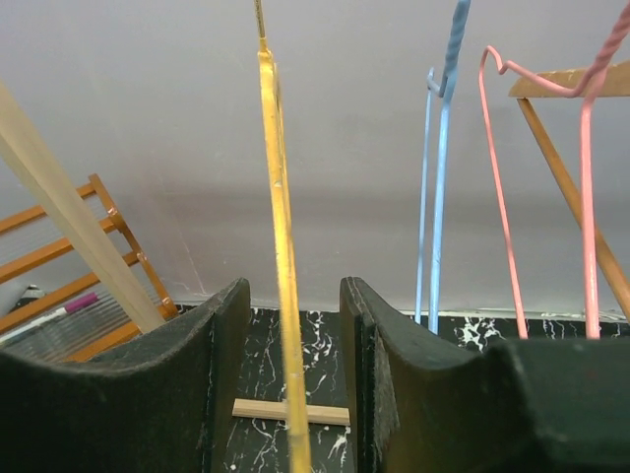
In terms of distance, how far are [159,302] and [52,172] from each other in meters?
0.309

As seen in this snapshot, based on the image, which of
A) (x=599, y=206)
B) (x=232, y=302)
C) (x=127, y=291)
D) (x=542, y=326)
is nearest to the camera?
(x=232, y=302)

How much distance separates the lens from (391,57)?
41.0 centimetres

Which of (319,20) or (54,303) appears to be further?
(54,303)

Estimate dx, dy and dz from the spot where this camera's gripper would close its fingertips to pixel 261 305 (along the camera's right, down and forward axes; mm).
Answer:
(-91, 103, 555)

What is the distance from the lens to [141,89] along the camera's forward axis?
1.517 feet

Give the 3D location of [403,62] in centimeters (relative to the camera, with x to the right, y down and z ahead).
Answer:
(9.3, -18.9, 41.1)

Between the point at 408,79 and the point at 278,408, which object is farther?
the point at 278,408

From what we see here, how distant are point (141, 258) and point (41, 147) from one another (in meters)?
0.320

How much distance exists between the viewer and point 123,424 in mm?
56

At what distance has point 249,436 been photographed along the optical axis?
1.806 feet

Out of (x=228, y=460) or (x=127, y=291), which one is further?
(x=228, y=460)

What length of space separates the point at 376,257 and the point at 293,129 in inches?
9.65

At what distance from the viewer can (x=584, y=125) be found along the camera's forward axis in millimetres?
169

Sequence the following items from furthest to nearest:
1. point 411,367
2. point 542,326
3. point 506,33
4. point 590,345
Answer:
point 542,326, point 506,33, point 411,367, point 590,345

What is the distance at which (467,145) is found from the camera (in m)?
0.468

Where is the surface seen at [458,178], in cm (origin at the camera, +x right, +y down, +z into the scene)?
(18.5, -8.0, 50.2)

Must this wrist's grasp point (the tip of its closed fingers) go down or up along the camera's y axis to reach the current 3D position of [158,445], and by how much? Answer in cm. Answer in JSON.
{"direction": "down", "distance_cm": 2.0}

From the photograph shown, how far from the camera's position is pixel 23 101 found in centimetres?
48.6

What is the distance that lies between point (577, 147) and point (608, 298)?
31.8 cm

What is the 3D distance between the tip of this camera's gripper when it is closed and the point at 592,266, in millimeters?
122

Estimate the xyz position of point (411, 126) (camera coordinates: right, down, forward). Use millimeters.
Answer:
(114, -135, 459)

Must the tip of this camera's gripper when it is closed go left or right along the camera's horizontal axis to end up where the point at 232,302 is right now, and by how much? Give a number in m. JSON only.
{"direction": "left", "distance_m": 0.019}

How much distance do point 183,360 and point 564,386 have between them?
0.230 ft

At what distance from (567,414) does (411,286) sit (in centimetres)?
63.7

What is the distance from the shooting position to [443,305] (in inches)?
26.31

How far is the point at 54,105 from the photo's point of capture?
0.487m
